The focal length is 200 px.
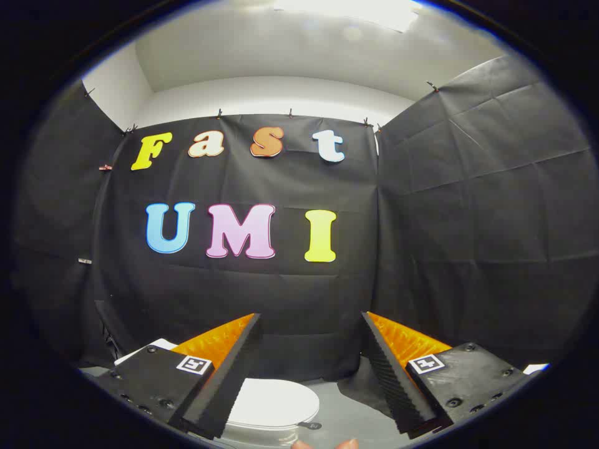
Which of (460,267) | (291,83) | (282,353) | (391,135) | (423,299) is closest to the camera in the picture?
(460,267)

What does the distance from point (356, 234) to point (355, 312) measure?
53.0cm

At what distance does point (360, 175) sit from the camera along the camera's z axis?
3.984 feet

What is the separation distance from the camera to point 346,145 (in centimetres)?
125.3

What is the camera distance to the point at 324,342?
0.97 meters

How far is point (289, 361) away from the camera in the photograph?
92.7cm

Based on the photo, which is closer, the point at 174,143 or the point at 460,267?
the point at 460,267

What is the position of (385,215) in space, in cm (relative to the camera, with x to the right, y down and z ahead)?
(51.3, -6.4, 113.0)

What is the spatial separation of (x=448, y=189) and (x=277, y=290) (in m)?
1.04

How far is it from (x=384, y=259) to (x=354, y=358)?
779 millimetres

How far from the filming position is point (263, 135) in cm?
119.3

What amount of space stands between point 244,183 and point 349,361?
1.43 m

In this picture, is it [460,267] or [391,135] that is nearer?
[460,267]

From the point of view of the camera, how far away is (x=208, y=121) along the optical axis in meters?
1.16

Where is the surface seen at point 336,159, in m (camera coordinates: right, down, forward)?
(0.231, -0.475, 1.211)

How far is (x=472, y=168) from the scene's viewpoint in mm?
598

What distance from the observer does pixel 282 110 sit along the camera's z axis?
130.7 cm

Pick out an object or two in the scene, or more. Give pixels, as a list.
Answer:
- pale grey floor [359, 411]
- white oval toilet lid [274, 402]
